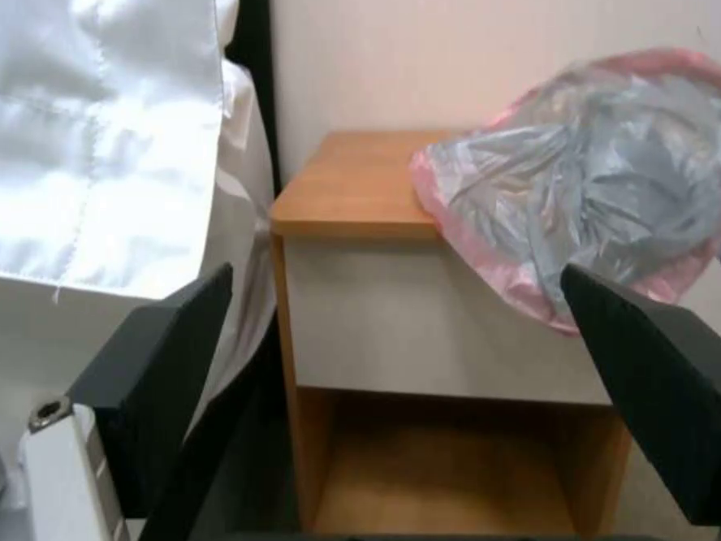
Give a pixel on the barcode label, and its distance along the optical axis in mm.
I can't answer that: there isn't a barcode label in the photo.
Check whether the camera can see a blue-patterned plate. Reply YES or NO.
NO
